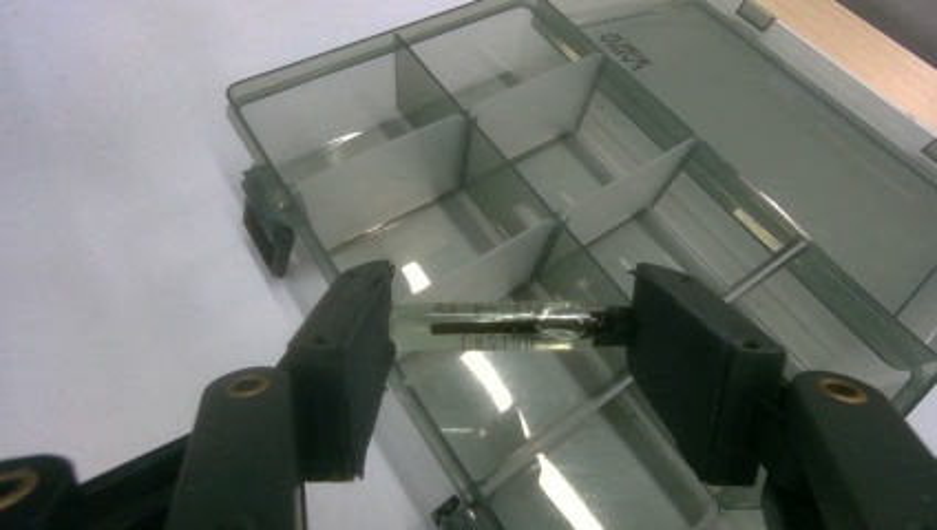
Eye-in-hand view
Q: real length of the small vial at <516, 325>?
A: I'd say 4.2 centimeters.
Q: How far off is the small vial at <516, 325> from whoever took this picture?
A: Close to 8.7 centimeters.
